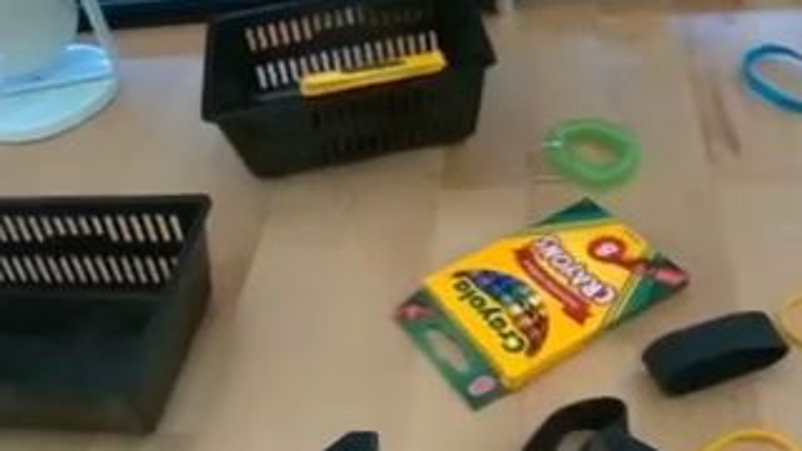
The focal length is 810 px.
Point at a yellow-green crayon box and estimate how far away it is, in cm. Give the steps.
Location: (565, 279)
Endpoints: (430, 358), (636, 233)
Size in pixels = sqrt((636 - 430)^2 + (358 - 233)^2) = 241 px
Real size: about 11.4 cm
Depth = focal length * real size / size in pixels = 810 * 11.4 / 241 = 38.3 cm
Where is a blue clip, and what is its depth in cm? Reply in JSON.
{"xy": [783, 98], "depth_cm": 45.0}
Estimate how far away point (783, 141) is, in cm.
43.0
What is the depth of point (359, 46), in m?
0.513
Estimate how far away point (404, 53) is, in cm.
51.9
